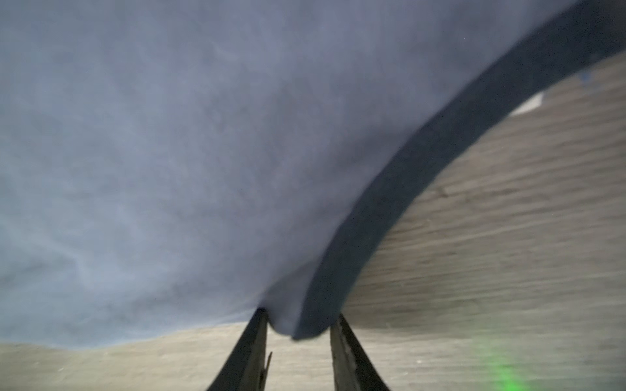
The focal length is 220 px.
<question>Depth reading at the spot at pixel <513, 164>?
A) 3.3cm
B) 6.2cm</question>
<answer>B)</answer>
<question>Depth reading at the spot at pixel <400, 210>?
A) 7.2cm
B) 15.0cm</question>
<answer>A)</answer>
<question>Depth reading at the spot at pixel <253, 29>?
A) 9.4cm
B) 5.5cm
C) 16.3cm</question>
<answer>B)</answer>
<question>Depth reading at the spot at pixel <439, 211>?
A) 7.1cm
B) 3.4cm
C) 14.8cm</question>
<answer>A)</answer>
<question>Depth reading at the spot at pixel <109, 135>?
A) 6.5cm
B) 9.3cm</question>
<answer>A)</answer>
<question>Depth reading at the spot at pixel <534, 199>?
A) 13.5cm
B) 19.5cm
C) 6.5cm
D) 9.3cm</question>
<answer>C)</answer>
